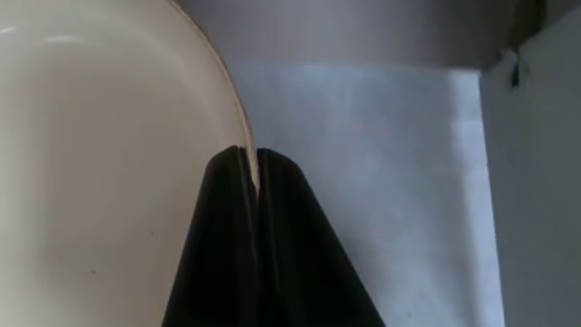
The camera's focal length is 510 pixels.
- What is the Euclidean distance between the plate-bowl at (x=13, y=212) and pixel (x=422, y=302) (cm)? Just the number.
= 71.6
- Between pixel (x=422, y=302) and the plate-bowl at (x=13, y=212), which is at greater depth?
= pixel (x=422, y=302)
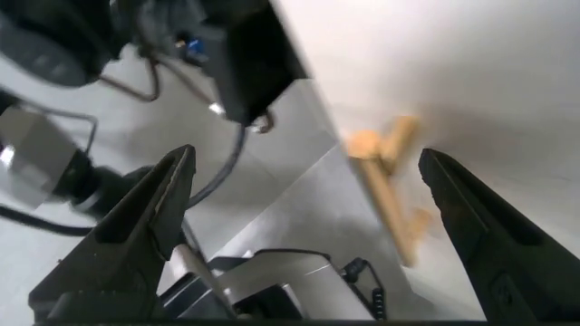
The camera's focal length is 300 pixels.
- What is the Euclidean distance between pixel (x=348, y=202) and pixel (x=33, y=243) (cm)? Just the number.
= 75.5
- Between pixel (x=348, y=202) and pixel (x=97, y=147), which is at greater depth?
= pixel (x=348, y=202)
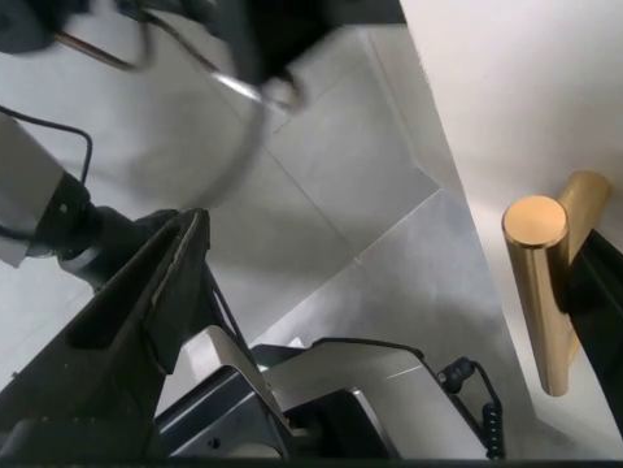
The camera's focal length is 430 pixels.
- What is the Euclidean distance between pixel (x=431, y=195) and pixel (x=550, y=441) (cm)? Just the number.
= 50.2
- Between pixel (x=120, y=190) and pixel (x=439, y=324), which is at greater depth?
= pixel (x=439, y=324)
